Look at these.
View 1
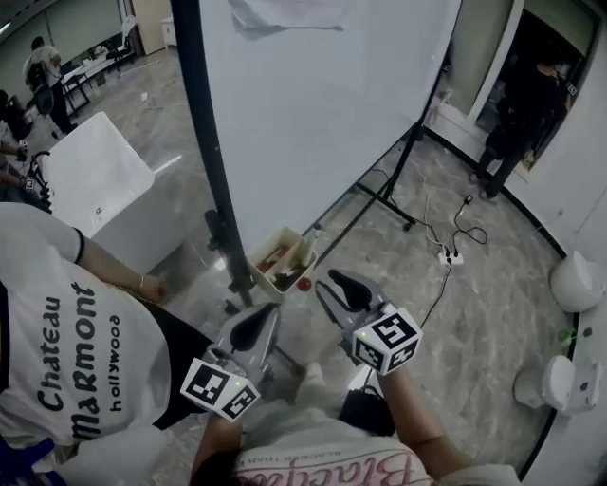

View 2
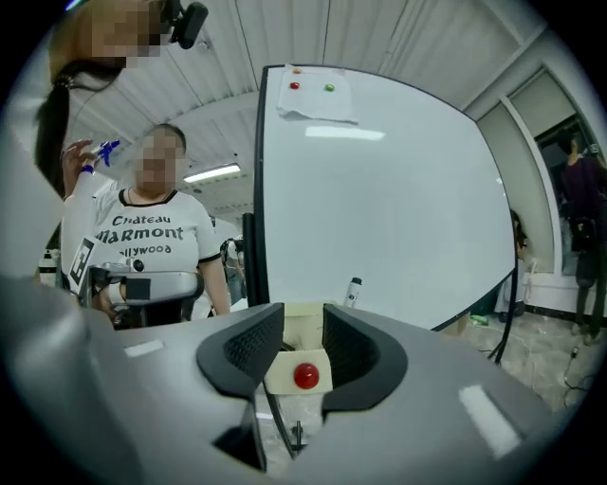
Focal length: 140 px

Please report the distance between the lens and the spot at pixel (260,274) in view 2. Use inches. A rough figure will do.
10in
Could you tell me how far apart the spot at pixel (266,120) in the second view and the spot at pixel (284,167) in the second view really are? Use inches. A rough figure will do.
5in
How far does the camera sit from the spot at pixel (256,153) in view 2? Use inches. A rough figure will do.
10in
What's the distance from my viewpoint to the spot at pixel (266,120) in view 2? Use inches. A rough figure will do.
10in
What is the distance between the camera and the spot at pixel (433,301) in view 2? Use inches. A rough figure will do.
10in
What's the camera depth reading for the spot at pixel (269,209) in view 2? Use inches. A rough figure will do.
10in
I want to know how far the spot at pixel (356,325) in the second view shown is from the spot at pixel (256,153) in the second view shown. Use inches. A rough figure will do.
13in
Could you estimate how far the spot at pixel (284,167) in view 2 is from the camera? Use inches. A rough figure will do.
10in
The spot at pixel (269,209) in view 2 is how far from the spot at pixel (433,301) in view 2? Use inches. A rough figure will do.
16in
